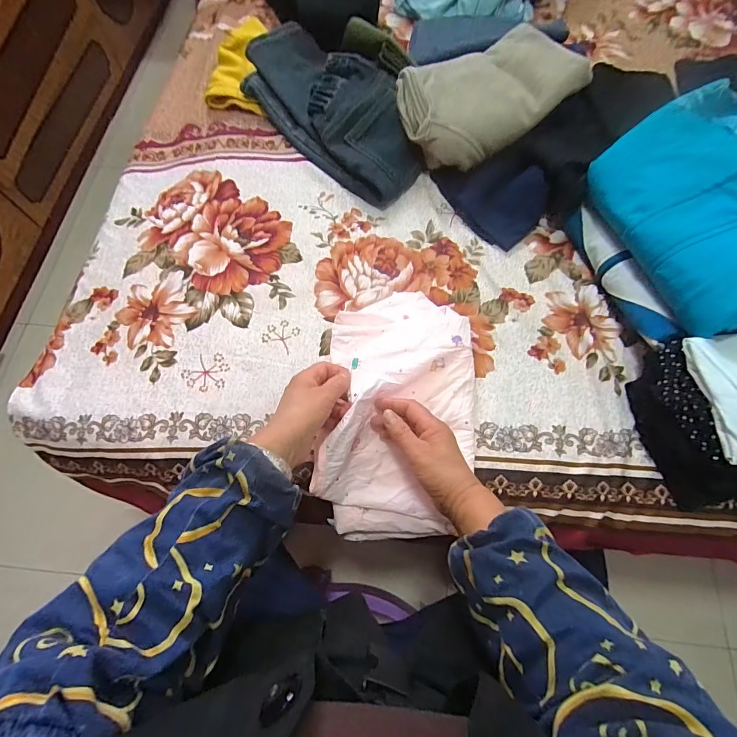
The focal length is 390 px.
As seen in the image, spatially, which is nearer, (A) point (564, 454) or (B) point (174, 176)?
(A) point (564, 454)

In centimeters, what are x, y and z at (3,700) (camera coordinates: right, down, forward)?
(-18.3, 16.6, 19.6)

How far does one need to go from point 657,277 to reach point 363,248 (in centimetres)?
38.0

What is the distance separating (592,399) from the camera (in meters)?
0.500

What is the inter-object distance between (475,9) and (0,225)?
121.6cm

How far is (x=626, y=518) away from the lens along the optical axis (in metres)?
0.459

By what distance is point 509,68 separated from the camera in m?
0.623

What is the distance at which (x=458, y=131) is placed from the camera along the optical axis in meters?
0.586

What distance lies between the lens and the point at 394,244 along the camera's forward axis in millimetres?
598

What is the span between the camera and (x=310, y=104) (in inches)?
25.43

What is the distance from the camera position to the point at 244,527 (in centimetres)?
32.1

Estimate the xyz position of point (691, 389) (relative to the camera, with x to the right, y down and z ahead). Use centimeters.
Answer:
(34.6, 2.3, 42.3)

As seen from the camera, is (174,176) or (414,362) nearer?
(414,362)

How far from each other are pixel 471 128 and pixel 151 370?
0.577m

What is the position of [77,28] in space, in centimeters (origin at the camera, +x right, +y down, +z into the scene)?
(-86.6, -101.1, 117.2)

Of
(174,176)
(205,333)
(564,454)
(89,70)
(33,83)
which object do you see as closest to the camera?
(564,454)

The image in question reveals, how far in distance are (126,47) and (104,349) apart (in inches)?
57.37

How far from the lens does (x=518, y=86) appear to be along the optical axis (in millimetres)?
595

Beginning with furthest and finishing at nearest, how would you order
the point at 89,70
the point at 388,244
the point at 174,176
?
the point at 89,70 → the point at 174,176 → the point at 388,244

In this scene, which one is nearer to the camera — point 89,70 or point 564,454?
point 564,454

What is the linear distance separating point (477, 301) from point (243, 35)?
0.671m

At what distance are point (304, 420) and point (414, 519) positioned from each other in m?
0.173

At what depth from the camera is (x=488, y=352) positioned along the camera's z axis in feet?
1.740
